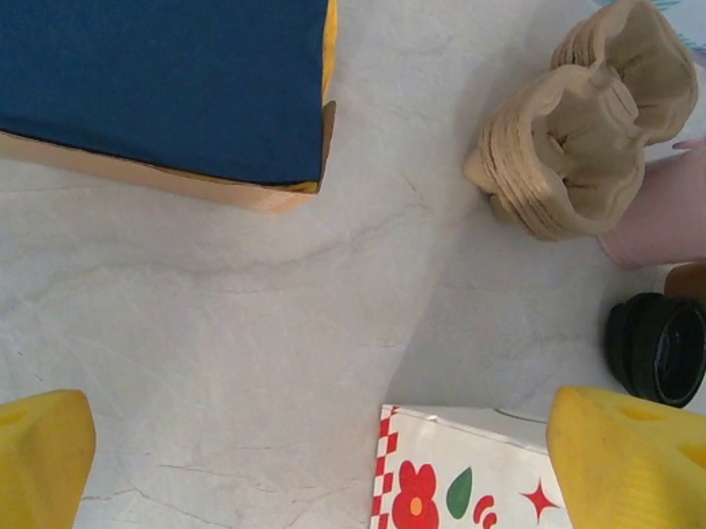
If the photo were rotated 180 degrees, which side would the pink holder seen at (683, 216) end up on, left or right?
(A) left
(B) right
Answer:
A
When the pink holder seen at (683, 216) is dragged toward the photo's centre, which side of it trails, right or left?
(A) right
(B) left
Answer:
A
